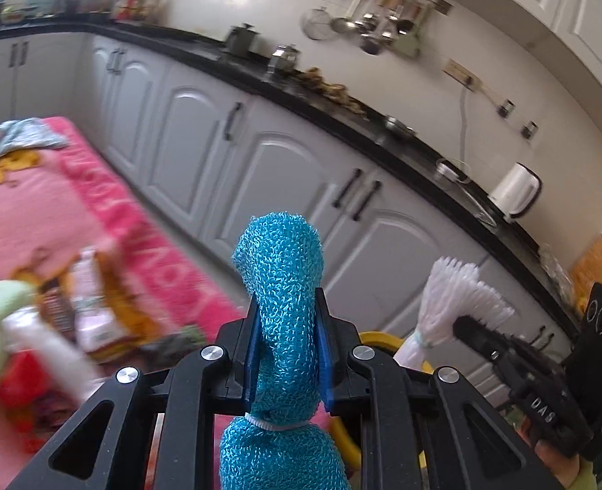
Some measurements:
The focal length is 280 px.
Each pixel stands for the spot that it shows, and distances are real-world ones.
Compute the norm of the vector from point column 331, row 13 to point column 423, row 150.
76.0cm

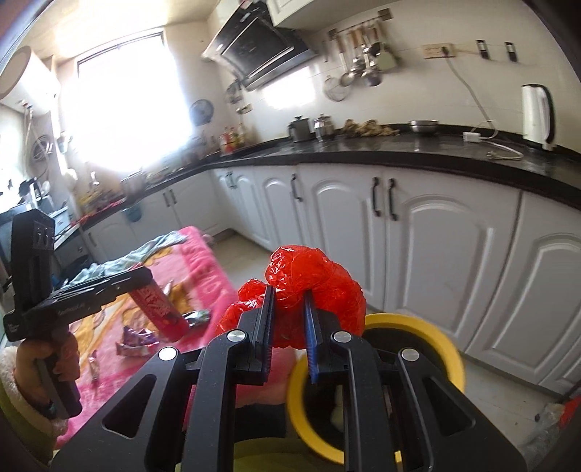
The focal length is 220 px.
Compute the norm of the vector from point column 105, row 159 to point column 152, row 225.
98.2cm

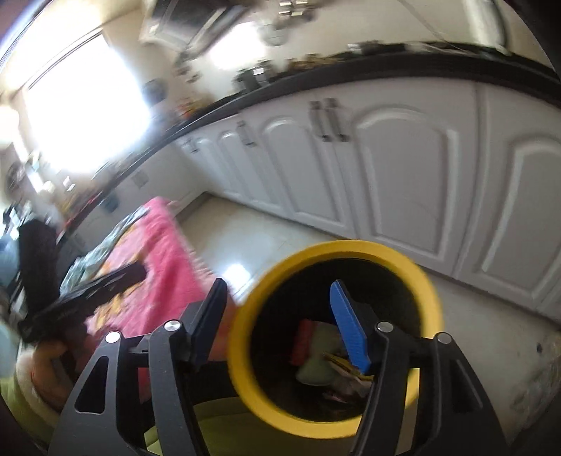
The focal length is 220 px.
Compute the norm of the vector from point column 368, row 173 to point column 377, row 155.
7.2cm

